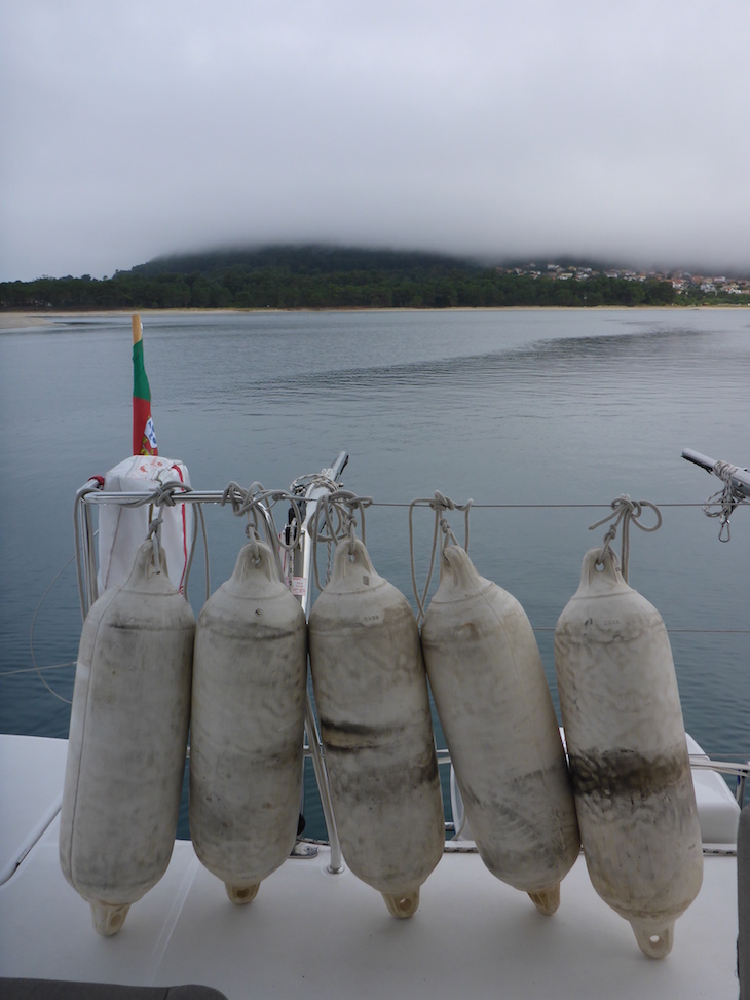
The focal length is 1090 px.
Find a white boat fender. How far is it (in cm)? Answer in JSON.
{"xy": [629, 753], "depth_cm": 165.5}
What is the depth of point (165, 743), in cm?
172.0
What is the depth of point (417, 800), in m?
1.711
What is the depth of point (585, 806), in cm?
169.3
